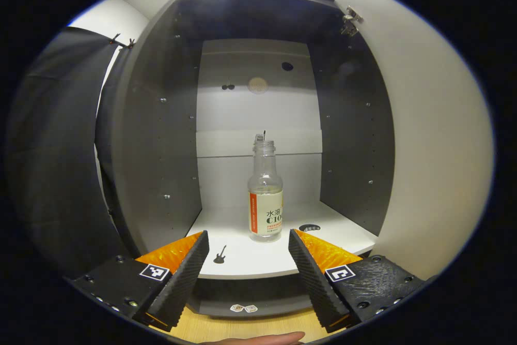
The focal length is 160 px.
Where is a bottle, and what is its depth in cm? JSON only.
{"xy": [264, 183], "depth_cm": 26.3}
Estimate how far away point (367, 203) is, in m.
0.261
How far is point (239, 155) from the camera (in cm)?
44.2
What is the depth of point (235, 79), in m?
0.421
